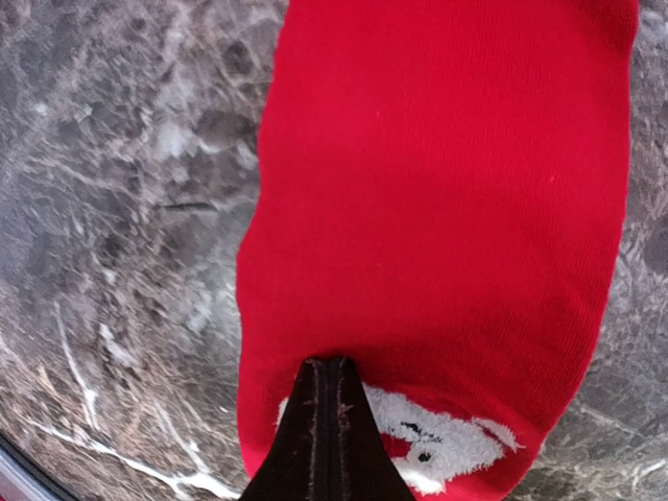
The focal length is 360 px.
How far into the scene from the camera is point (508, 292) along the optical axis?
0.215 feet

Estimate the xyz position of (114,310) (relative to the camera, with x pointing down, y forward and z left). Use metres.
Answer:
(0.021, 0.109, 0.073)

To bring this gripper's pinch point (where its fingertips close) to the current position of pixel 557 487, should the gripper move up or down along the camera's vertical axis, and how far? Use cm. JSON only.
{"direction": "down", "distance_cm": 5.1}

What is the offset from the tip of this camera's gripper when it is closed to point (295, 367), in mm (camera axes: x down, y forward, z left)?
(-1, 6, 8)

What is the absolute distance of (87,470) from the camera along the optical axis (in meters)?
0.158

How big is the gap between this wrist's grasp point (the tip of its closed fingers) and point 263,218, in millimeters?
41

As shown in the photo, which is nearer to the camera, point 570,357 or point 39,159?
point 570,357

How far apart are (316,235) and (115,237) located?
6.9 centimetres

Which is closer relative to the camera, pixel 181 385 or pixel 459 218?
pixel 459 218

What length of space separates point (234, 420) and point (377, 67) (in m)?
0.110

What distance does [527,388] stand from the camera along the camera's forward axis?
0.071 metres

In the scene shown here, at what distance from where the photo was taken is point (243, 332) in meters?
0.094

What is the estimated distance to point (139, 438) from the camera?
12.7 centimetres

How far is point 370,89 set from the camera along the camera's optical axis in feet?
0.218

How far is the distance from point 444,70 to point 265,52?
0.042 meters

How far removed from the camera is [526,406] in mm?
72

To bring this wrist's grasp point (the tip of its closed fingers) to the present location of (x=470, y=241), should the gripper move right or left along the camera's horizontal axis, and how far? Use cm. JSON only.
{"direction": "right", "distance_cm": 2.7}

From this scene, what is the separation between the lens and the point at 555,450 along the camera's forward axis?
8.3 centimetres

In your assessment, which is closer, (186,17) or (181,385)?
(186,17)

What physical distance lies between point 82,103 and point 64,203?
0.036m

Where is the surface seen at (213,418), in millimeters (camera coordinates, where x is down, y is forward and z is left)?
(57, 110, 38)

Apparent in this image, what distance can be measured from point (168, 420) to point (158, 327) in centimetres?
4.2

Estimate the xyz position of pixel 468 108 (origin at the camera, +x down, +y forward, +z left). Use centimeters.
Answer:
(-2.7, 6.1, -2.8)

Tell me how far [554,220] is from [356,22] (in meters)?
0.057

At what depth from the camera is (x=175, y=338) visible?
0.342 feet
